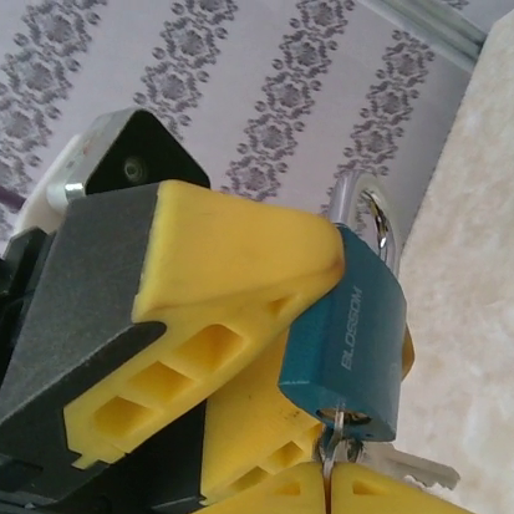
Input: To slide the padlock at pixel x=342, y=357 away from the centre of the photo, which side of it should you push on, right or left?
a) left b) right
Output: a
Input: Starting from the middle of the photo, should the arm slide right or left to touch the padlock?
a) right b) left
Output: a
